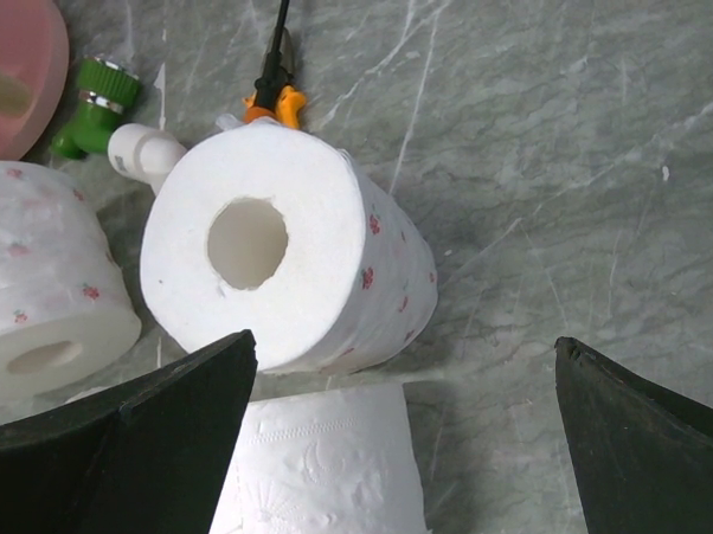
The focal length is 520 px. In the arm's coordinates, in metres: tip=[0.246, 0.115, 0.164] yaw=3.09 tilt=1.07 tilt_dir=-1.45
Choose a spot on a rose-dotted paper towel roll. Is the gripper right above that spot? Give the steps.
Rose-dotted paper towel roll: at (21, 316)
Where the gripper would land: (493, 360)
Error right in the picture ≈ -0.236 m
Error up in the picture ≈ 0.022 m
Picture right, in the arm's axes = (cos(yaw), sin(yaw)) = (cos(3.09), sin(3.09)) = (-0.999, 0.052)
Picture up, in the arm's axes = (-sin(yaw), cos(yaw)) = (-0.052, -0.999)
Move = error right × picture right + error up × picture up = -0.236 × (-0.999, 0.052) + 0.022 × (-0.052, -0.999) = (0.235, -0.034) m
Goal = tip + move = (0.246, 0.115) + (0.235, -0.034) = (0.481, 0.081) m
Length of the move = √(0.235² + (-0.034)²) = 0.237 m
Lined up (within 0.02 m)? 0.237 ≥ 0.02, so no
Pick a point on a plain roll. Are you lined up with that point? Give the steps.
Plain roll: at (321, 502)
Where the gripper would land: (493, 360)
Error right in the picture ≈ -0.053 m
Error up in the picture ≈ -0.059 m
Picture right, in the arm's axes = (cos(yaw), sin(yaw)) = (cos(3.09), sin(3.09)) = (-0.999, 0.052)
Picture up, in the arm's axes = (-sin(yaw), cos(yaw)) = (-0.052, -0.999)
Move = error right × picture right + error up × picture up = -0.053 × (-0.999, 0.052) + (-0.059) × (-0.052, -0.999) = (0.056, 0.056) m
Goal = tip + move = (0.246, 0.115) + (0.056, 0.056) = (0.302, 0.171) m
Length of the move = √(0.056² + 0.056²) = 0.079 m
Lined up (within 0.02 m)? 0.079 ≥ 0.02, so no
